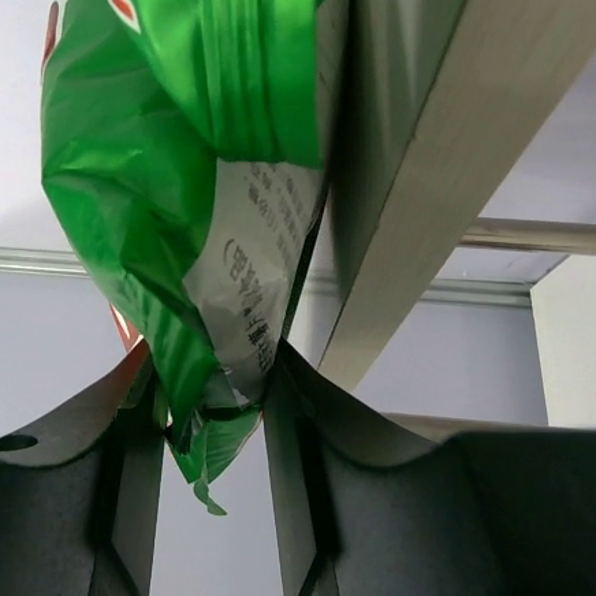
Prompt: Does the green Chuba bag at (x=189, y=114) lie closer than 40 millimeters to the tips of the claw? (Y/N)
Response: N

